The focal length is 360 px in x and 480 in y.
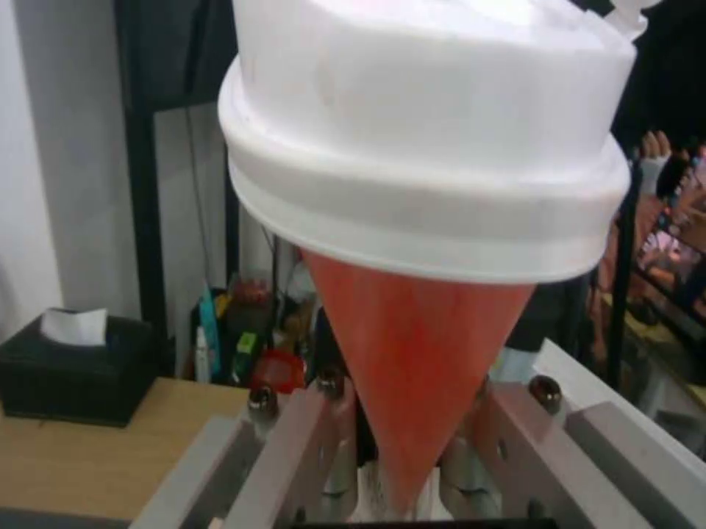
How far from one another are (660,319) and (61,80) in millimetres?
1708

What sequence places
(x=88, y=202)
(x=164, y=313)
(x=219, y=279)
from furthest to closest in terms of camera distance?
(x=219, y=279) → (x=164, y=313) → (x=88, y=202)

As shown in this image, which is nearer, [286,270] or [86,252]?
[86,252]

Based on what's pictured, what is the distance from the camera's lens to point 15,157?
1.955 feet

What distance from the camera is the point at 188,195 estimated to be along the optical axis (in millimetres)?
1057

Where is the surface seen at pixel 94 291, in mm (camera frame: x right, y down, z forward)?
(-550, 35, 751)

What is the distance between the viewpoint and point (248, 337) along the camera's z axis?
116.4 cm

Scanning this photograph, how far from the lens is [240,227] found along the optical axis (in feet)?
4.969

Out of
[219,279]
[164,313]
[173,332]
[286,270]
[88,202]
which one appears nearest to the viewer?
[88,202]

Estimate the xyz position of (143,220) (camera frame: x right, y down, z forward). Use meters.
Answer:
(-0.445, -0.077, 0.751)

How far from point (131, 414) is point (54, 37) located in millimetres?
502

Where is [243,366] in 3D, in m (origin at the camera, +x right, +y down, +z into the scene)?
(-0.336, 0.224, 1.083)

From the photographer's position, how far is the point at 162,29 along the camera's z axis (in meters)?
0.570

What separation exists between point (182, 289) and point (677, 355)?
1.558 metres

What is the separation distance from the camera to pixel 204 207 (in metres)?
1.151

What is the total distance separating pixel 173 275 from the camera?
1.028 m

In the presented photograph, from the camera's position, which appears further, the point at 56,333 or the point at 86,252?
the point at 86,252

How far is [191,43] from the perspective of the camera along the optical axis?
0.647 m

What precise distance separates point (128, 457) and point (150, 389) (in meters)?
0.131

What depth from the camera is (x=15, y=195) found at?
617mm

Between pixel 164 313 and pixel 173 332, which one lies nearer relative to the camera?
pixel 164 313

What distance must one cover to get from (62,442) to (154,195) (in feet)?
1.234

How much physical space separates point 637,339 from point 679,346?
0.108 metres
